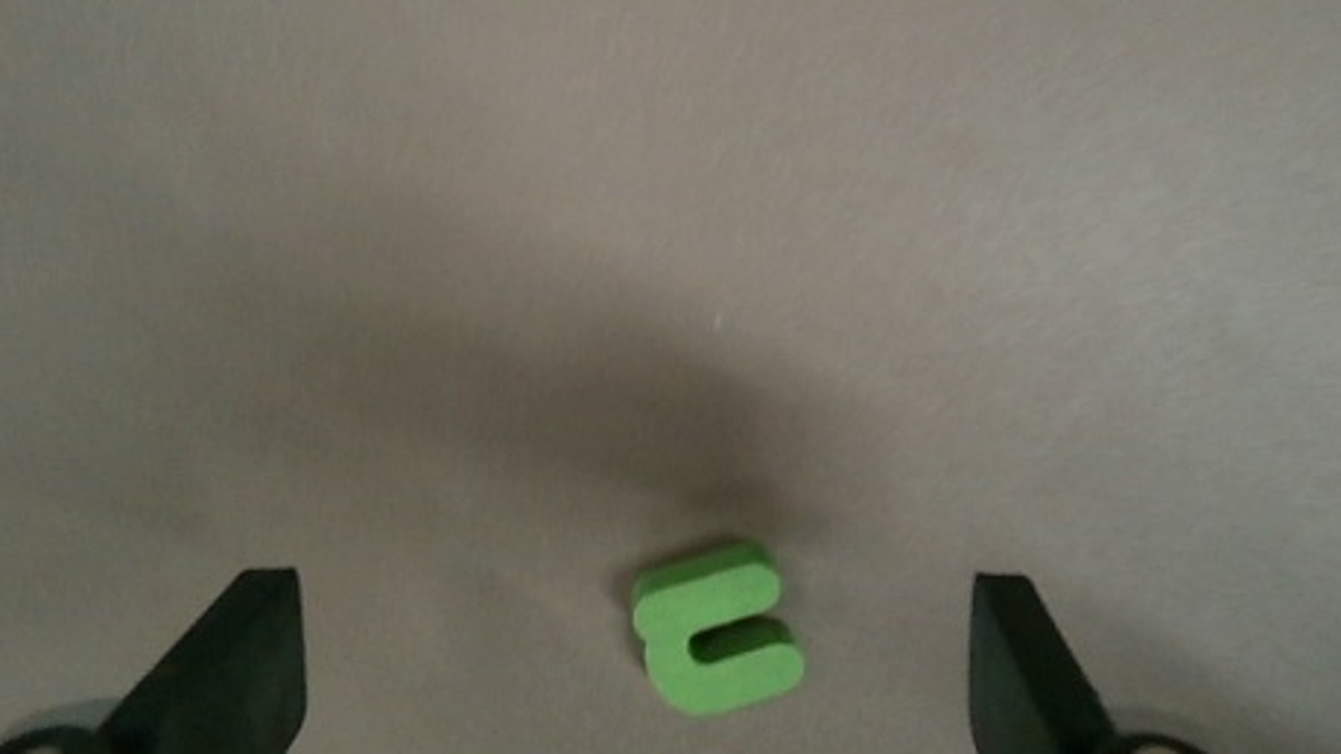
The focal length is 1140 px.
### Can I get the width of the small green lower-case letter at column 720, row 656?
2.0cm

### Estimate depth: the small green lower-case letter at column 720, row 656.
18.0cm

